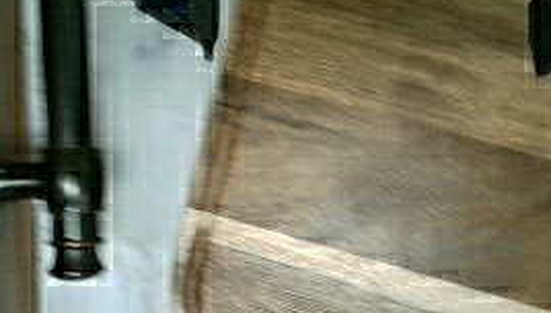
Tell me how far into the scene the cutting board at (436, 196) sits, measured from the camera. Use a full sentence.
Along the camera's viewing axis, the cutting board at (436, 196) is 32.8 cm out.
Report the depth value at pixel (379, 252). Use a full sentence.
From the lens, pixel (379, 252) is about 32.8 cm away.
is pixel (482, 42) closer than 22 cm to the camera
no
Say the depth of pixel (200, 186). Use a full sentence.
Measured from the camera, pixel (200, 186) is 33.0 cm away.
